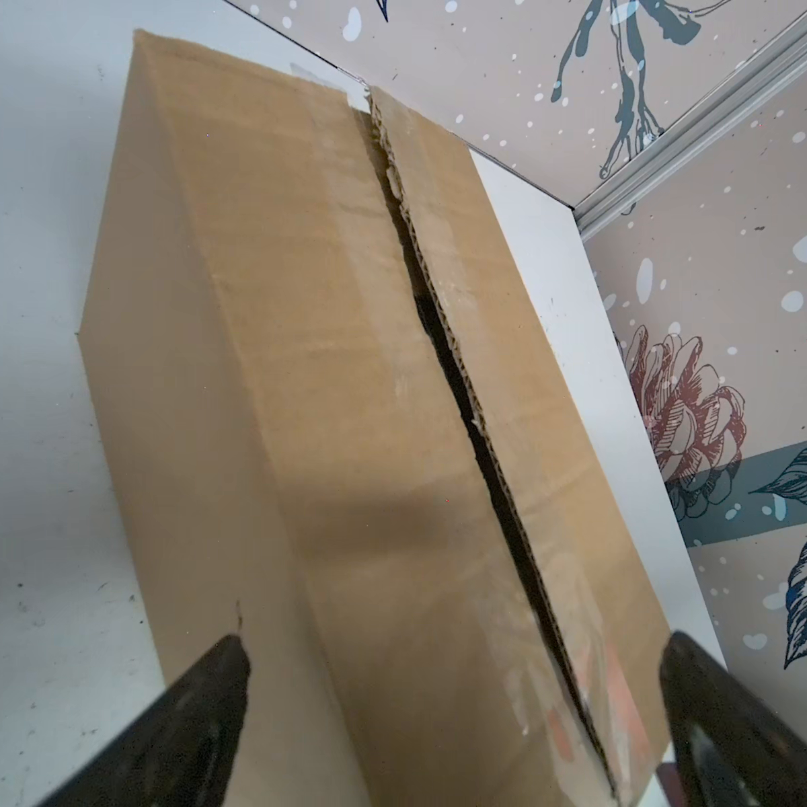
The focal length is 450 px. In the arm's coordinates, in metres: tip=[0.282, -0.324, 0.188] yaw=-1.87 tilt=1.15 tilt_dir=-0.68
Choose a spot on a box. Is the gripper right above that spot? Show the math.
Box: pixel (367, 506)
Where the gripper would land: (410, 658)
Gap right in the picture ≈ -0.015 m
Gap up in the picture ≈ 0.030 m
Picture right, in the arm's axes = (cos(yaw), sin(yaw)) = (cos(-1.87), sin(-1.87)) = (-0.295, -0.956)
Picture up, in the arm's axes = (-sin(yaw), cos(yaw)) = (0.956, -0.295)
Move = gap right × picture right + gap up × picture up = -0.015 × (-0.295, -0.956) + 0.030 × (0.956, -0.295) = (0.033, 0.005) m
Goal = tip + move = (0.282, -0.324) + (0.033, 0.005) = (0.315, -0.319) m
Distance to move = √(0.033² + 0.005²) = 0.033 m
Lined up (within 0.02 m)? 0.033 ≥ 0.02, so no
